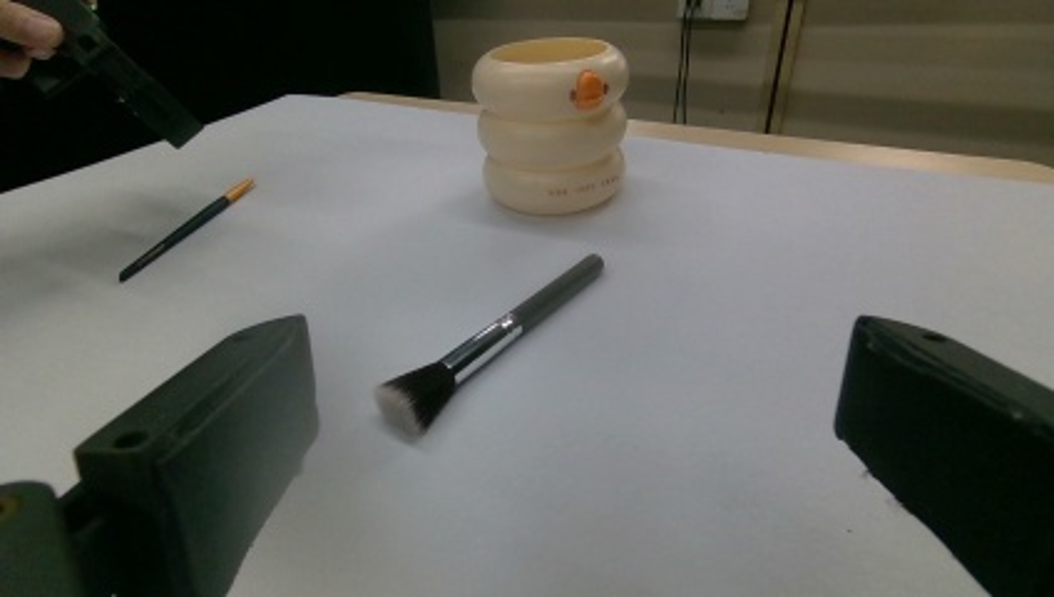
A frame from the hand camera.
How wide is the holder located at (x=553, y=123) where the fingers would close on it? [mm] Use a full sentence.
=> The width across the holder located at (x=553, y=123) works out to 96mm.
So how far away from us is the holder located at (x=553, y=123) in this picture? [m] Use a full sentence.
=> In this image, the depth of the holder located at (x=553, y=123) is roughly 0.332m.
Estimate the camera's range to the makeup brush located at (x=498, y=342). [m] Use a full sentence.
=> Along the camera's viewing axis, the makeup brush located at (x=498, y=342) is 0.255m out.
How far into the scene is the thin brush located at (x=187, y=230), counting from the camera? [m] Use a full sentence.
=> In this image, the depth of the thin brush located at (x=187, y=230) is roughly 0.390m.
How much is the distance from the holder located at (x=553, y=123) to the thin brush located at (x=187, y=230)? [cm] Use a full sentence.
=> The Euclidean distance from the holder located at (x=553, y=123) to the thin brush located at (x=187, y=230) measures 27.5cm.
